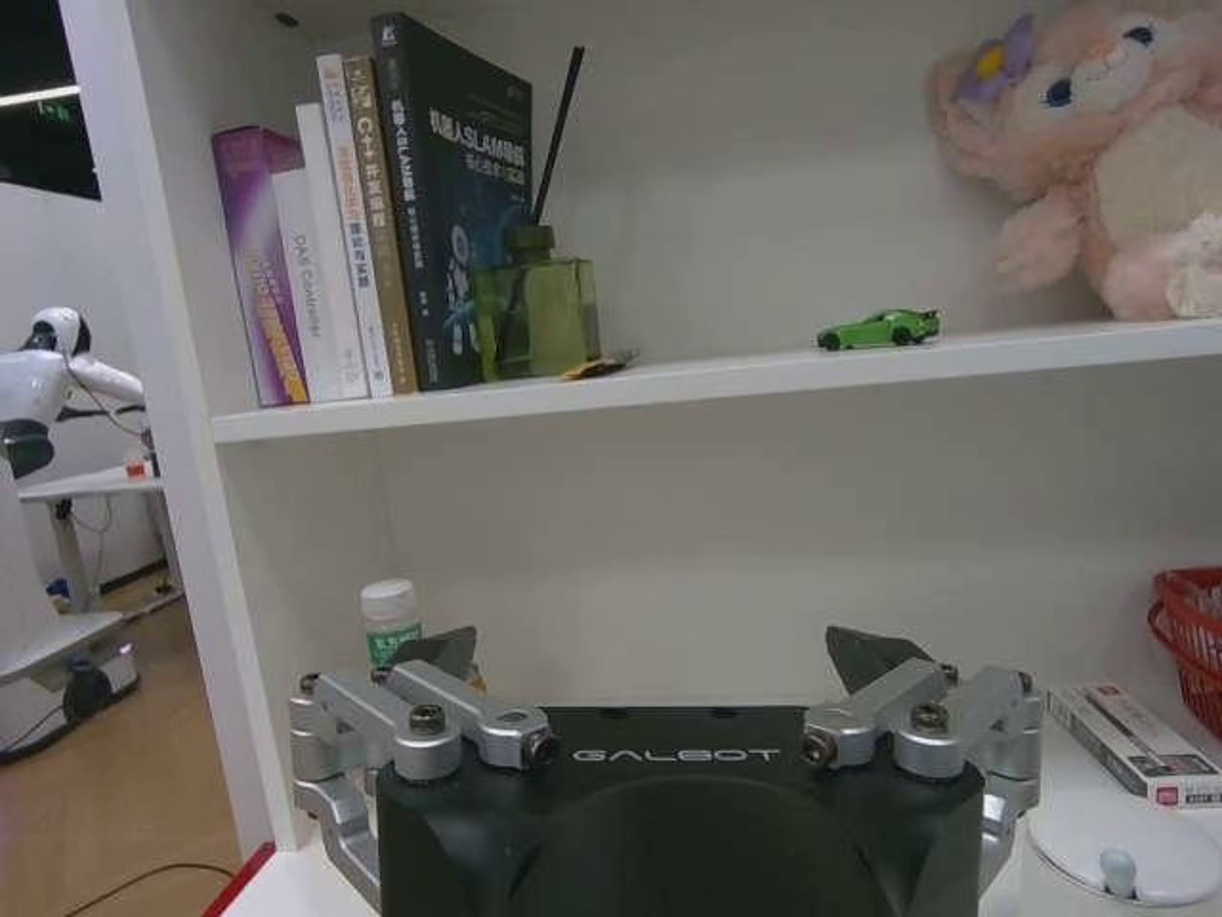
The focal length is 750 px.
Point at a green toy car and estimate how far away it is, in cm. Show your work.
Location: (879, 331)
Edge pixels: (817, 335), (943, 324)
Span in pixels = √((943 - 817)² + (335 - 324)²) = 126 px
Real span ≈ 8.3 cm
Depth = focal length × real span / span in pixels = 750 × 8.3 / 126 = 49.4 cm
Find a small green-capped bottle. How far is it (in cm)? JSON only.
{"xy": [392, 616], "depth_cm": 55.4}
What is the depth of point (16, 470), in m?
2.458
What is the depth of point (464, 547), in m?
0.772
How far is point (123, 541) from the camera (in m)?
4.072
